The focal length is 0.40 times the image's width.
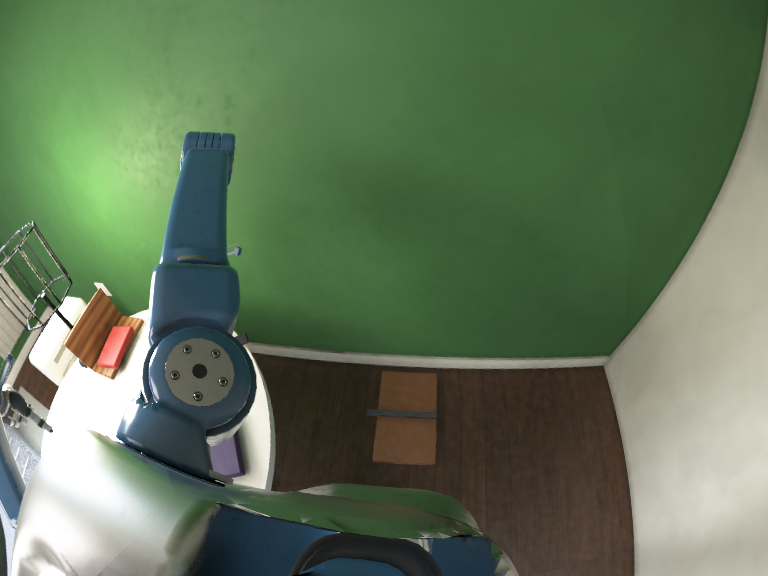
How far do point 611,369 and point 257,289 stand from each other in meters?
2.11

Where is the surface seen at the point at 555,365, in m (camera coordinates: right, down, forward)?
(1.048, 0.473, 1.650)

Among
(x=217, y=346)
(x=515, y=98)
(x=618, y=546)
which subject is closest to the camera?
(x=217, y=346)

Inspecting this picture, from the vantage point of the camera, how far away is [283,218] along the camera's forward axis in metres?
1.08

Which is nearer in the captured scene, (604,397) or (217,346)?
(217,346)

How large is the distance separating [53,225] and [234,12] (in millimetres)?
1890

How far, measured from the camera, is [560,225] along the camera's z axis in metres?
0.97

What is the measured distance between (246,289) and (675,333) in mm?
2115

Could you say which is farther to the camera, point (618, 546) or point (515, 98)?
point (618, 546)

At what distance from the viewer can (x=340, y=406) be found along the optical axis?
5.233 feet

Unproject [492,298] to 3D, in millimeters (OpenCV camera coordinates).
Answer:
(472, 46, 1289)

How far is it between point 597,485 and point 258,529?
5.934ft

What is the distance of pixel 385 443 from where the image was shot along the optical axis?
1359 mm

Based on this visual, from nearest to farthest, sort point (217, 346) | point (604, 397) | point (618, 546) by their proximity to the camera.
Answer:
point (217, 346) → point (618, 546) → point (604, 397)

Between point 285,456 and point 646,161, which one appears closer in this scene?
point 646,161

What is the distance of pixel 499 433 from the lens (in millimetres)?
1435

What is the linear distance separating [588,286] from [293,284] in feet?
4.36

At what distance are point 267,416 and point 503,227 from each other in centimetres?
100.2

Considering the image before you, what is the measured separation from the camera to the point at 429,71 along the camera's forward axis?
26.46 inches

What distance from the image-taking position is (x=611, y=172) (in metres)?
0.79

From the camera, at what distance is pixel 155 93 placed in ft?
2.29

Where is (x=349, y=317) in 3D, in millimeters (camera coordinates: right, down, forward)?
(-166, 142, 1479)

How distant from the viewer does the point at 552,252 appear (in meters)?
1.07
